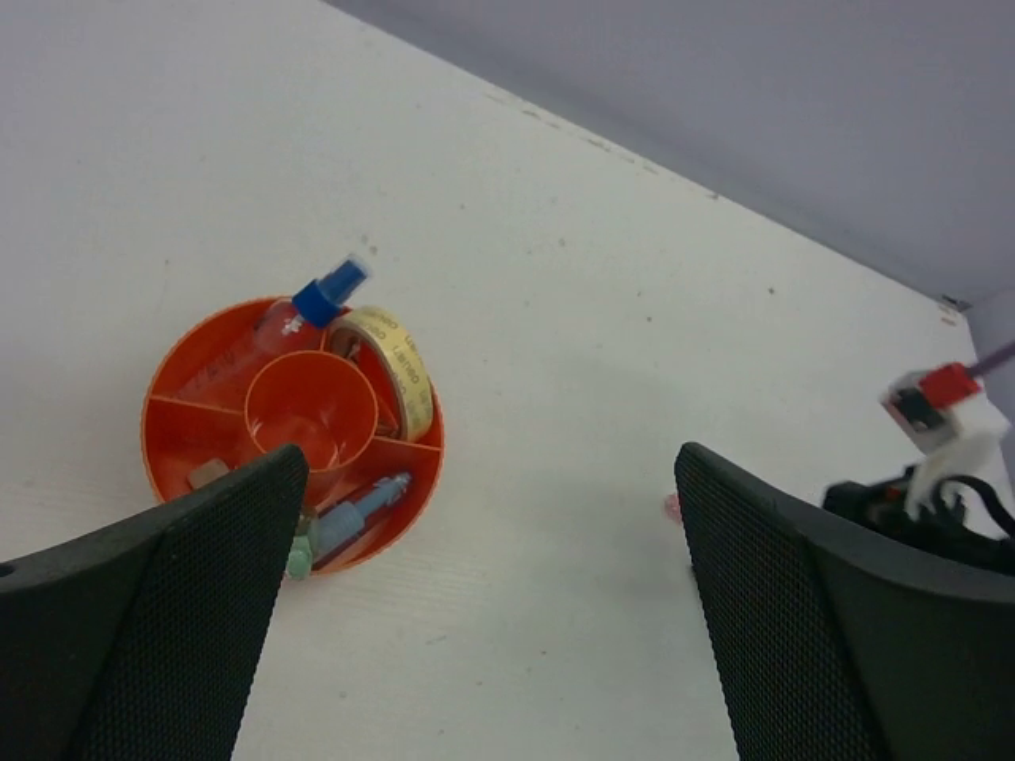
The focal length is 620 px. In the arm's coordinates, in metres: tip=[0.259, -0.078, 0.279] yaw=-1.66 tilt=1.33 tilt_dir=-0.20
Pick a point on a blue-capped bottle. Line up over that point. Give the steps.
Blue-capped bottle: pixel (291, 325)
Where the gripper would land: (314, 612)
Offset right in the image ~ -0.046 m
Offset up in the image ~ 0.127 m
Image right, in the arm's axes = (cos(yaw), sin(yaw)) = (cos(-1.66), sin(-1.66)) = (-0.089, -0.996)
Image up, in the arm's axes = (-sin(yaw), cos(yaw)) = (0.996, -0.089)
Move = offset right * image right + offset up * image up = -0.046 * (-0.089, -0.996) + 0.127 * (0.996, -0.089) = (0.131, 0.035) m
Goal = tip + move = (0.259, -0.078) + (0.131, 0.035) = (0.390, -0.043) m
Length of the move = sqrt(0.131**2 + 0.035**2) = 0.136 m
Lined up before moving (within 0.02 m)? 0.136 >= 0.02, so no
